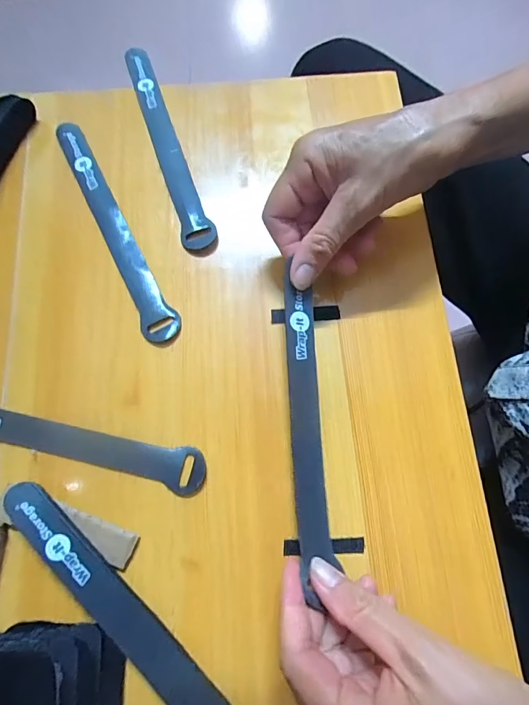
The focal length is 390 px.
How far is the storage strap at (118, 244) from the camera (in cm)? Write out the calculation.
Endpoints: (56, 127), (169, 341)
True size ≈ 17.8 cm
Size in the image = √((169 − 56)² + (341 − 127)²) = 242 px
Distance from the camera = focal length × true size ÷ size in the image = 390 × 17.8 ÷ 242 = 28.7 cm
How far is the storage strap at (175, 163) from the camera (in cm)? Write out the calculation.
Endpoints: (141, 49), (204, 254)
True size ≈ 17.0 cm
Size in the image = √((204 − 141)² + (254 − 49)²) = 214 px
Distance from the camera = focal length × true size ÷ size in the image = 390 × 17.0 ÷ 214 = 31.0 cm
